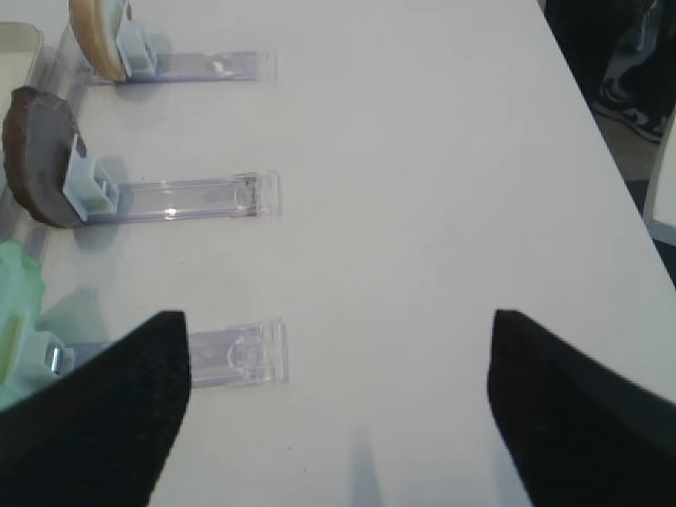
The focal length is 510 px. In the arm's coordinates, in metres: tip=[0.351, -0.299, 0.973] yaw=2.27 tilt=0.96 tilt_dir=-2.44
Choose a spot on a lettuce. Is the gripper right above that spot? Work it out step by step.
Lettuce: pixel (16, 318)
Spot straight below the gripper: (336, 478)
Error right in the image ≈ -0.175 m
Error up in the image ≈ 0.073 m
Image right, in the arm's axes = (cos(yaw), sin(yaw)) = (cos(2.27), sin(2.27)) = (-0.644, 0.765)
Image up, in the arm's axes = (-sin(yaw), cos(yaw)) = (-0.765, -0.644)
Move = error right × image right + error up × image up = -0.175 × (-0.644, 0.765) + 0.073 × (-0.765, -0.644) = (0.057, -0.181) m
New position = tip + move = (0.351, -0.299) + (0.057, -0.181) = (0.408, -0.480) m
Length of the move = √(0.057² + (-0.181)²) = 0.190 m
Lined up (within 0.02 m)? 0.190 ≥ 0.02, so no
